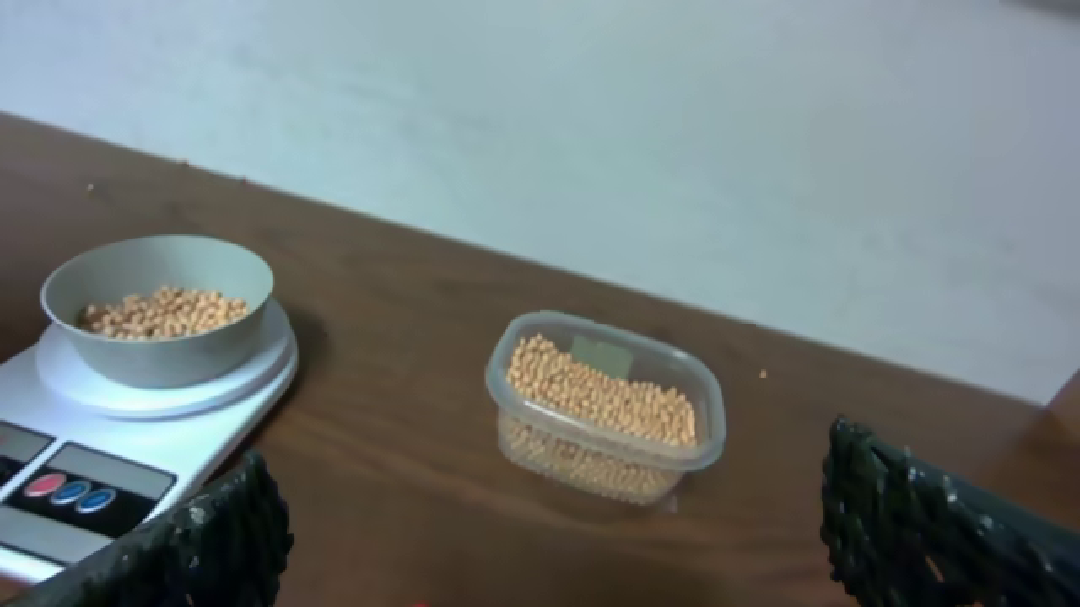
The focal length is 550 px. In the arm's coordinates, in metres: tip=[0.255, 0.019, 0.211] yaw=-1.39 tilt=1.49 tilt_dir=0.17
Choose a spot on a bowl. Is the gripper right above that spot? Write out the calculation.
Bowl: pixel (193, 262)
Spot straight below the gripper: below the picture
Offset right in the picture ≈ -0.216 m
Offset up in the picture ≈ 0.277 m
Picture right, in the arm's axes = (cos(yaw), sin(yaw)) = (cos(-1.39), sin(-1.39)) = (0.180, -0.984)
Picture up, in the arm's axes = (-sin(yaw), cos(yaw)) = (0.984, 0.180)
Move = offset right × picture right + offset up × picture up = -0.216 × (0.180, -0.984) + 0.277 × (0.984, 0.180) = (0.234, 0.262) m
New position = tip + move = (0.255, 0.019) + (0.234, 0.262) = (0.489, 0.281) m
Length of the move = √(0.234² + 0.262²) = 0.351 m
Lined up (within 0.02 m)? 0.351 ≥ 0.02, so no
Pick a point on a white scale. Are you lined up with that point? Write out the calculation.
White scale: pixel (113, 447)
Spot straight below the gripper: below the picture
Offset right in the picture ≈ -0.196 m
Offset up in the picture ≈ 0.156 m
Picture right, in the arm's axes = (cos(yaw), sin(yaw)) = (cos(-1.39), sin(-1.39)) = (0.180, -0.984)
Picture up, in the arm's axes = (-sin(yaw), cos(yaw)) = (0.984, 0.180)
Move = offset right × picture right + offset up × picture up = -0.196 × (0.180, -0.984) + 0.156 × (0.984, 0.180) = (0.118, 0.221) m
New position = tip + move = (0.255, 0.019) + (0.118, 0.221) = (0.373, 0.240) m
Length of the move = √(0.118² + 0.221²) = 0.251 m
Lined up (within 0.02 m)? 0.251 ≥ 0.02, so no
